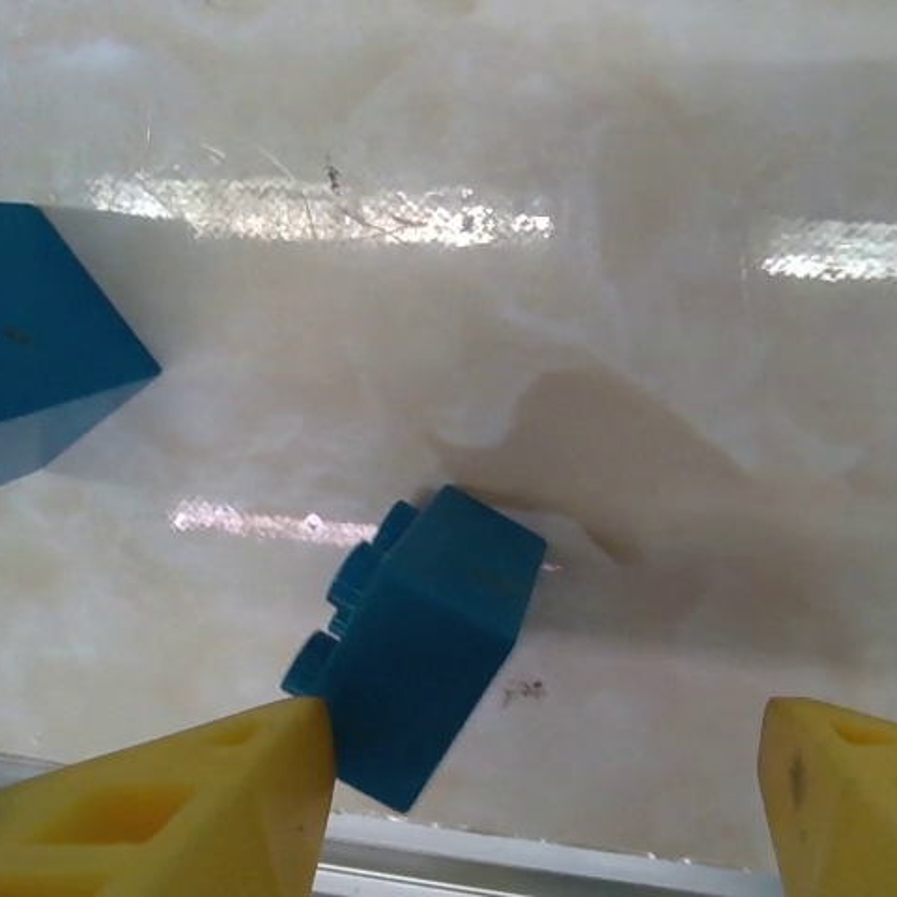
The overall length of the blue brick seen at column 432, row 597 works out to 1.6 inches.
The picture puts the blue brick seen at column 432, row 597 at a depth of 3.5 inches.
